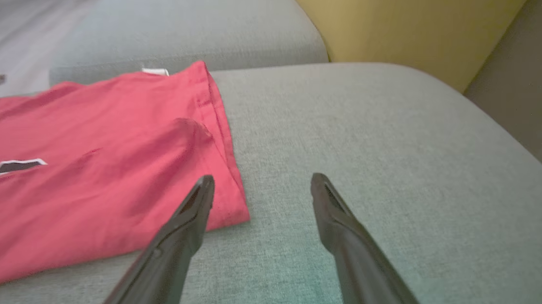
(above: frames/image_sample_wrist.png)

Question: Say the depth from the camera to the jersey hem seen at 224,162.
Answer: ~180 millimetres

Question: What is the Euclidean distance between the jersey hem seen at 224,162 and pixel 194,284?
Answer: ~85 millimetres

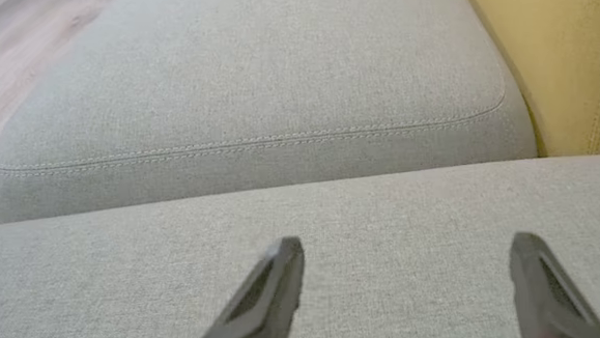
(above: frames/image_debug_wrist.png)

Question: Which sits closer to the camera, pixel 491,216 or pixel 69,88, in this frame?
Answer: pixel 491,216

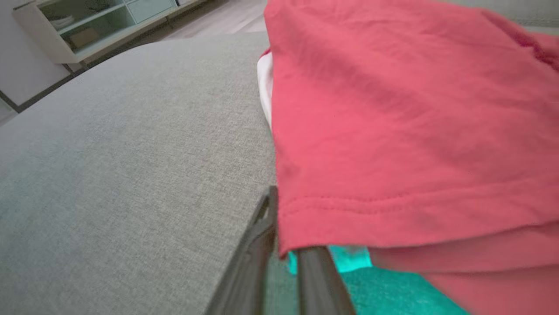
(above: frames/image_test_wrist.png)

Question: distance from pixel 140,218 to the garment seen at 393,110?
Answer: ~149 millimetres

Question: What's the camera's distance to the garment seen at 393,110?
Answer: ~100 millimetres

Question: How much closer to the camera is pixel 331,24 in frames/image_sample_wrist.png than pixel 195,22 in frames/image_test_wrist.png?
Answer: 1529 millimetres

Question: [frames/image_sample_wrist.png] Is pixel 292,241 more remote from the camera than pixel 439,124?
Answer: no

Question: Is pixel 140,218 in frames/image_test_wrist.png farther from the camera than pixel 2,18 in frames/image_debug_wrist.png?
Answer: no

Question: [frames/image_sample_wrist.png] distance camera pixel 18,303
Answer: ~115 millimetres

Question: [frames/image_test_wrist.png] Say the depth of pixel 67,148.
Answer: ~195 millimetres

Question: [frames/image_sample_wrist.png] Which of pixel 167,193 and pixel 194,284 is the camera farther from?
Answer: pixel 167,193

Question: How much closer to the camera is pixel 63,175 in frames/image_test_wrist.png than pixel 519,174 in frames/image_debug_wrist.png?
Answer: 176 millimetres

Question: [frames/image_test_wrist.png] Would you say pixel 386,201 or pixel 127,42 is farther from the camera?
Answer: pixel 127,42

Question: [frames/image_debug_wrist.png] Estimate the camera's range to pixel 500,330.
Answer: ~227 millimetres

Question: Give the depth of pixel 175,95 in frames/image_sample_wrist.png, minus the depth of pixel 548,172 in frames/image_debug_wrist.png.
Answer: -90 millimetres

